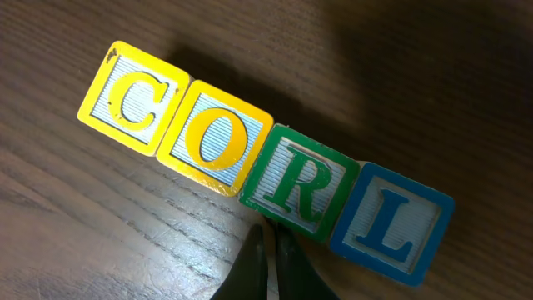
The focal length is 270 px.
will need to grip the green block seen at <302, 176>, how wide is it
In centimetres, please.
3.0 centimetres.

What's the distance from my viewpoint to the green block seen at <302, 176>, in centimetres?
8.2 centimetres.

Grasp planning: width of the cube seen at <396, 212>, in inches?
1.2 inches.

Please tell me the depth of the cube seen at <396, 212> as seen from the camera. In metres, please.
0.081 metres.

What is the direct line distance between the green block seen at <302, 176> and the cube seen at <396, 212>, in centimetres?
3.0 centimetres.

